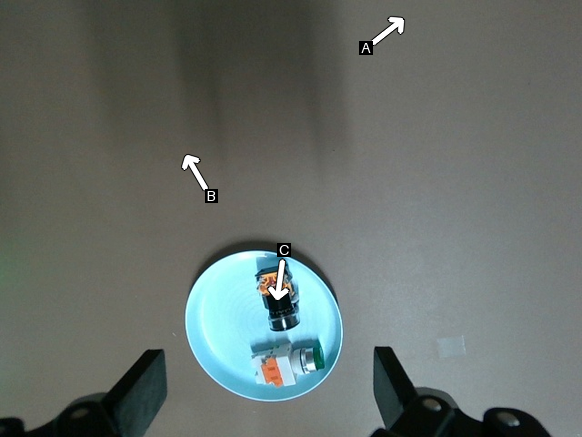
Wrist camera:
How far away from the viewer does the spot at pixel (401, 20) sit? around 338 mm
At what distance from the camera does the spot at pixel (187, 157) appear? around 394 mm
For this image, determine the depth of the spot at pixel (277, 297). around 380 mm
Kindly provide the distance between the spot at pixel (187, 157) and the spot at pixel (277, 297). around 185 mm
